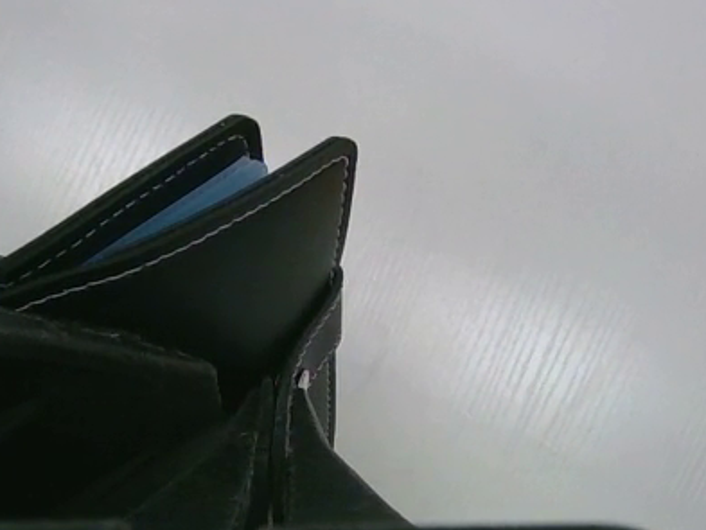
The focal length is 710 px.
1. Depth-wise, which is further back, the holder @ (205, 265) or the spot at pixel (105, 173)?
the spot at pixel (105, 173)
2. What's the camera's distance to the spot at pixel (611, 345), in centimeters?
roughly 37.6 cm
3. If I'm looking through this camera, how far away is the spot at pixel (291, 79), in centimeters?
roughly 37.5 cm
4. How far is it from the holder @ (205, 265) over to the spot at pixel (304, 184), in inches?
roughly 1.0 in
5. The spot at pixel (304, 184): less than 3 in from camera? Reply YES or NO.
NO
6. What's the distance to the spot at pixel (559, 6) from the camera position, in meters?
roughly 0.393 m
